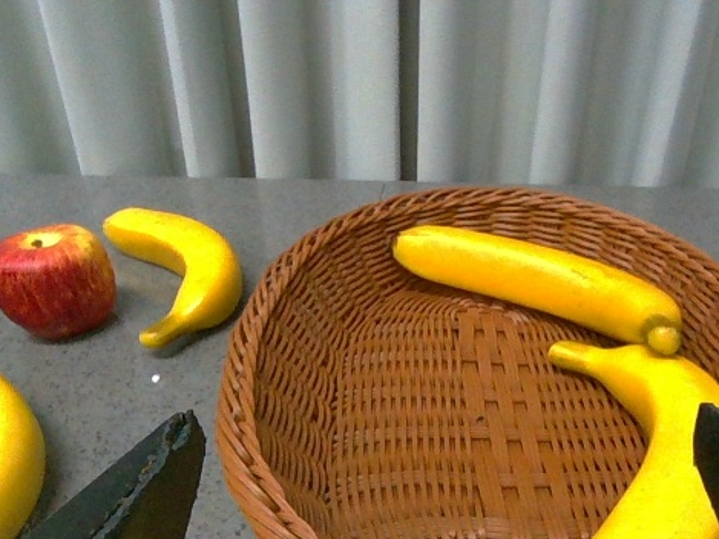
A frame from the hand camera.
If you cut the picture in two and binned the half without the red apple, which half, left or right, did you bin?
Right
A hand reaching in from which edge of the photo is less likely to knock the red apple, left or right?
Right
